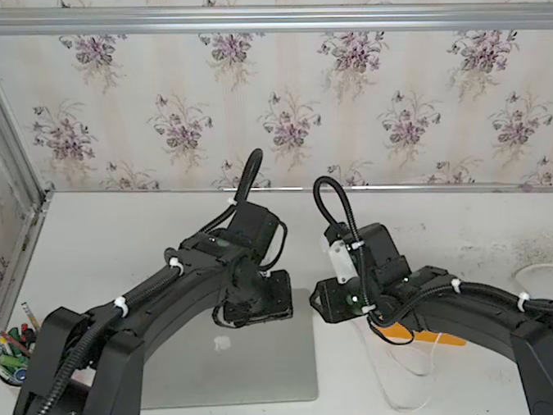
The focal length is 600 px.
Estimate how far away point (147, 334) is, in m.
0.553
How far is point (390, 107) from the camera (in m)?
1.136
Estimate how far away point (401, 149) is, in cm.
120.7
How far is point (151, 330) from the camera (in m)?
0.565
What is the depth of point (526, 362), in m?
0.551
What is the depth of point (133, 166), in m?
1.212
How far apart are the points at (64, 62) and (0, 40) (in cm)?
10.3
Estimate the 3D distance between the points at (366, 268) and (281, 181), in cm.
48.8
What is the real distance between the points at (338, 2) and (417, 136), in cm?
31.9
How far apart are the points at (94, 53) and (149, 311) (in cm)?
64.9
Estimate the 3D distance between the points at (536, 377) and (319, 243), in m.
0.450
